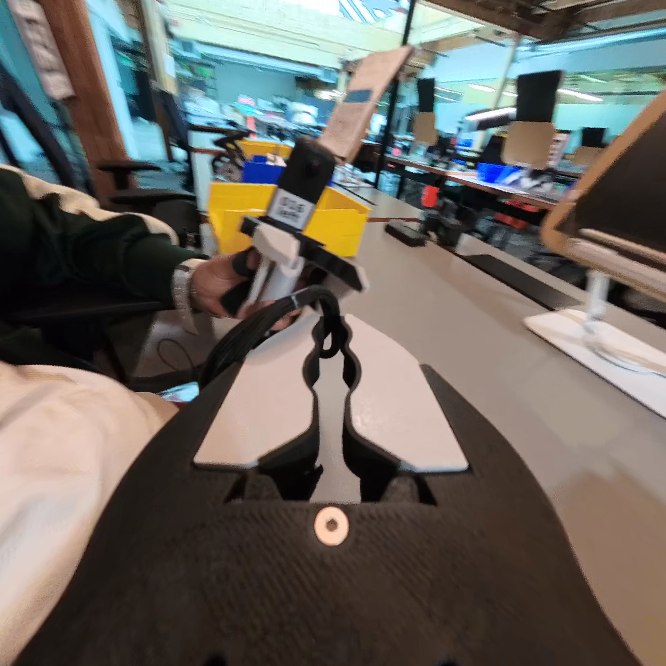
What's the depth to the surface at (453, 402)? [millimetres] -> 82mm
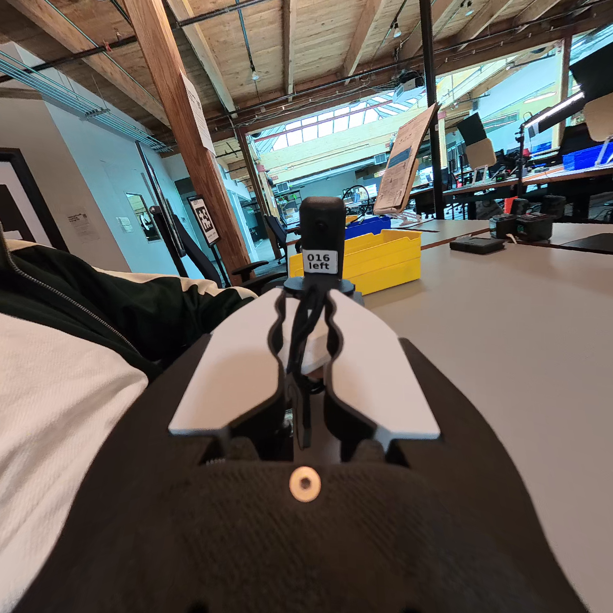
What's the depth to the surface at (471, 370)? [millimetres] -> 284mm
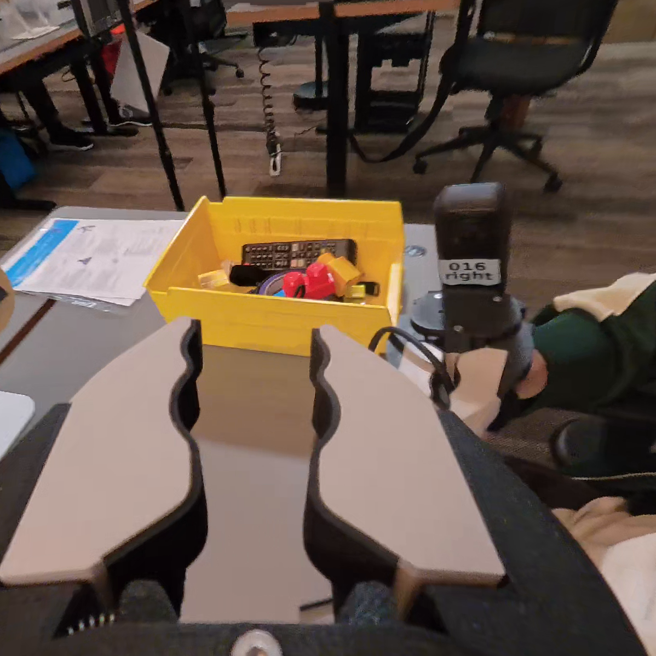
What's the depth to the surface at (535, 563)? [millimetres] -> 67mm
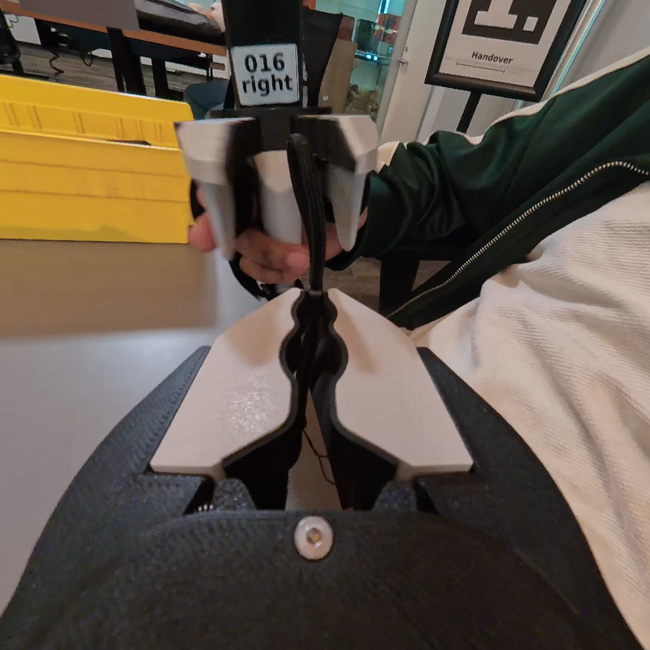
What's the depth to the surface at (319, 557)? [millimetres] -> 51mm
